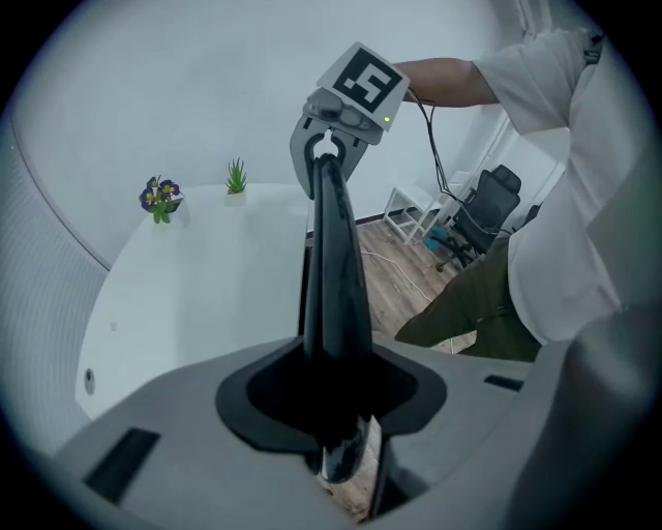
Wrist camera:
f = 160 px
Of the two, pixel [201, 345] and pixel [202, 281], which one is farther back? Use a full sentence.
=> Of pixel [201, 345] and pixel [202, 281], the one farther from the camera is pixel [202, 281].
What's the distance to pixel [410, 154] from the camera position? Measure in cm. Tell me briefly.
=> The depth at pixel [410, 154] is 113.5 cm.
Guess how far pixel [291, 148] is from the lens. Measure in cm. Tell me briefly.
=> Pixel [291, 148] has a depth from the camera of 17.2 cm.
